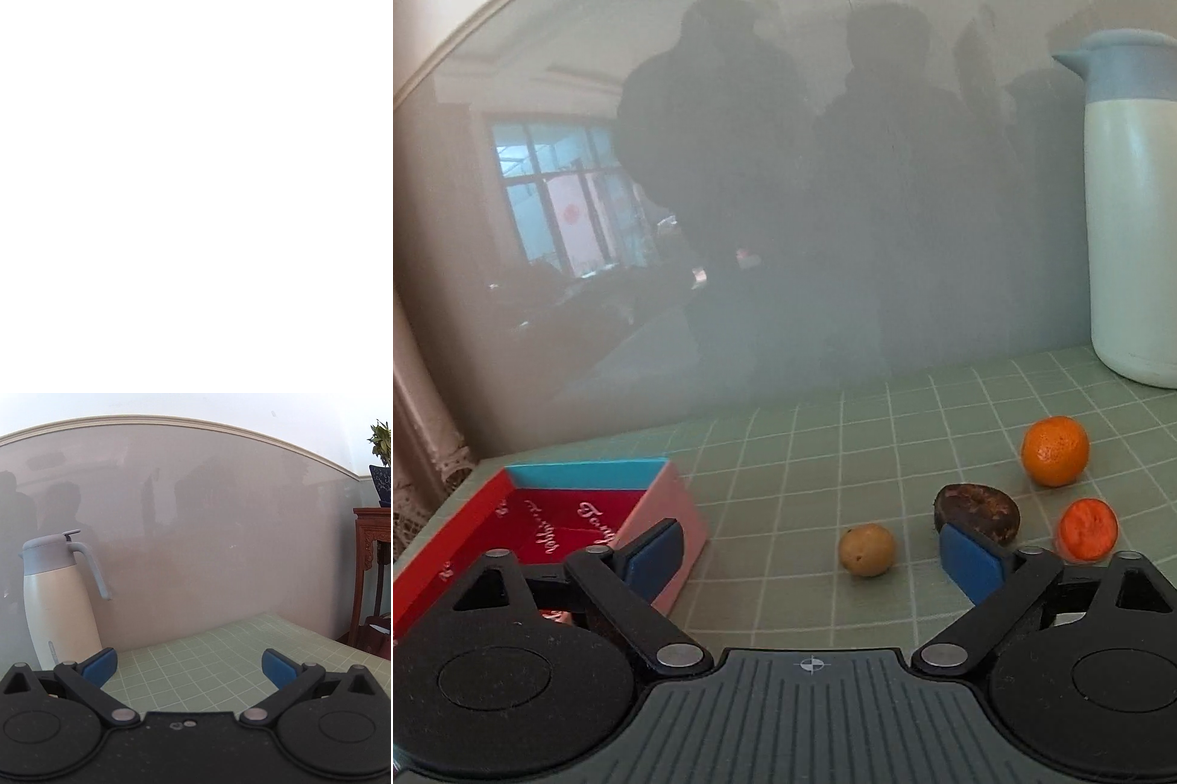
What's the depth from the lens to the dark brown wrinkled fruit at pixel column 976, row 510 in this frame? about 18.8 cm
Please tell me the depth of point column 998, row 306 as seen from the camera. about 37.5 cm
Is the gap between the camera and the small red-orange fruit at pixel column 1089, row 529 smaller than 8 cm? nope
